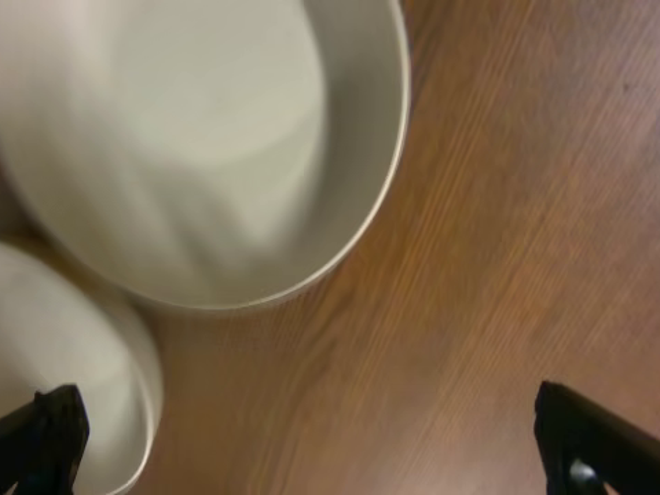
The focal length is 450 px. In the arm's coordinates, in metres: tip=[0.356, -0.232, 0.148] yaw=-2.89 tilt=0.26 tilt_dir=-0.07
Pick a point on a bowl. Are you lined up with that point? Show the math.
Bowl: at (195, 118)
Going straight down, the gripper lands at: (371, 223)
Gap right in the picture ≈ -0.097 m
Gap up in the picture ≈ 0.047 m
Picture right, in the arm's axes = (cos(yaw), sin(yaw)) = (cos(-2.89), sin(-2.89)) = (-0.969, -0.249)
Picture up, in the arm's axes = (-sin(yaw), cos(yaw)) = (0.249, -0.969)
Move = gap right * picture right + gap up * picture up = -0.097 * (-0.969, -0.249) + 0.047 * (0.249, -0.969) = (0.106, -0.021) m
Goal = tip + move = (0.356, -0.232) + (0.106, -0.021) = (0.462, -0.253) m
Distance to move = sqrt(0.106^2 + (-0.021)^2) = 0.108 m
Lined up (within 0.02 m)? 0.108 >= 0.02, so no
